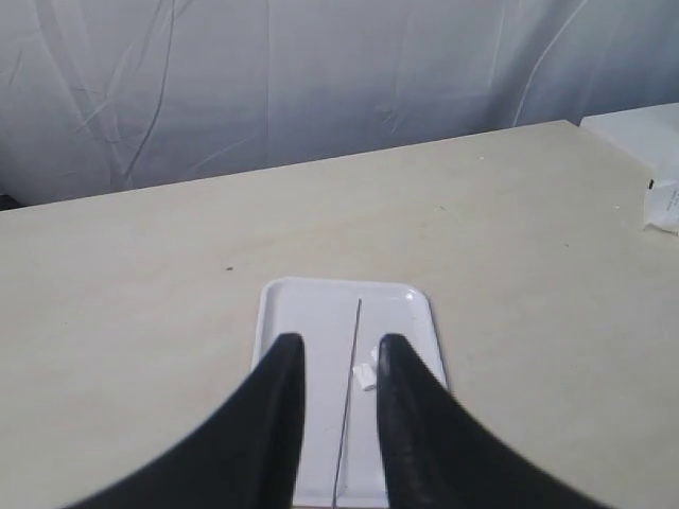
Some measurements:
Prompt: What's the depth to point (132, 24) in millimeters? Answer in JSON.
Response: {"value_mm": 728}

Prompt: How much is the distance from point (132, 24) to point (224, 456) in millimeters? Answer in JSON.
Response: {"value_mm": 778}

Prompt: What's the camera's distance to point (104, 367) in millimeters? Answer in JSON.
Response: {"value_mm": 515}

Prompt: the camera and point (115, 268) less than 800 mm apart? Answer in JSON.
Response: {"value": true}

